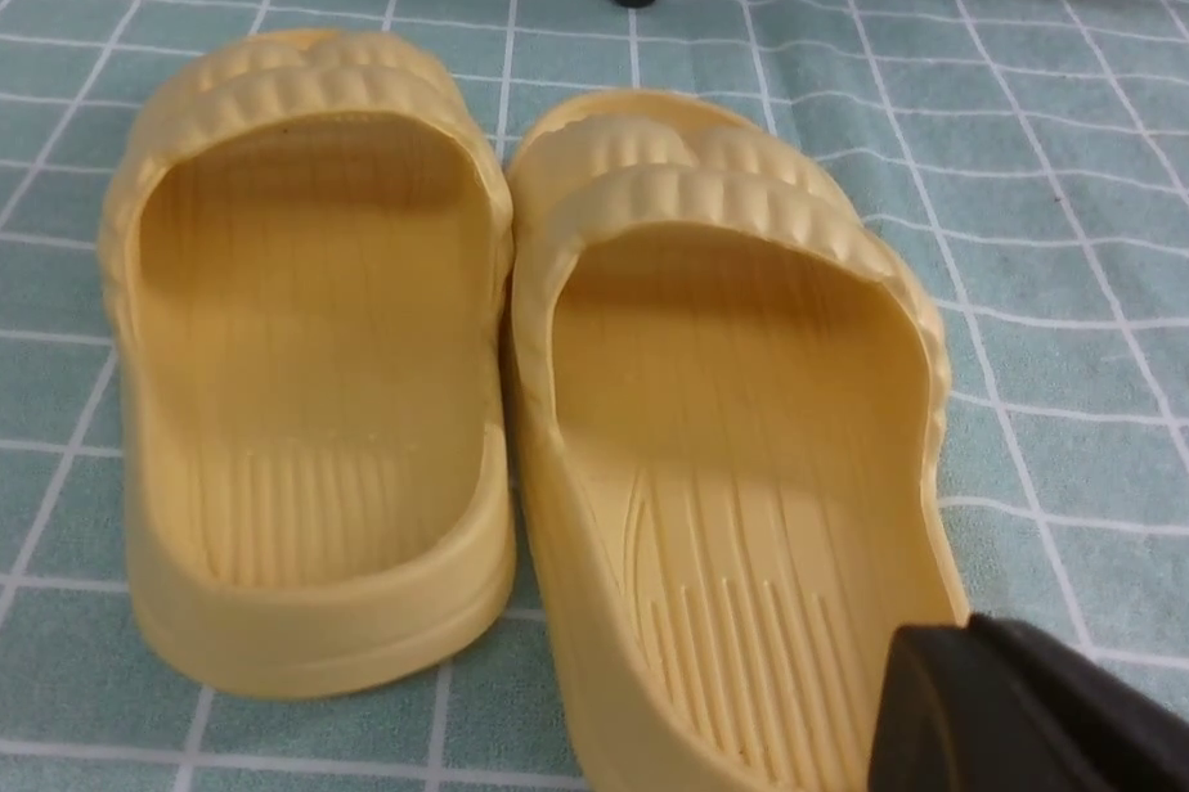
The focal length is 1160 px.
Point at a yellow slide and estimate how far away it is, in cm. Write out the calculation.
Pixel: (736, 467)
Endpoints: (524, 501), (937, 467)
Apparent span = √((937 − 524)² + (501 − 467)²) = 414 px
Real span ≈ 9.3 cm
Distance = focal length × real span ÷ apparent span = 1160 × 9.3 ÷ 414 = 26.1 cm
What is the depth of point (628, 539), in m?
0.256
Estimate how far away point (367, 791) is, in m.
0.228
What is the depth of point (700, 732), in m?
0.223
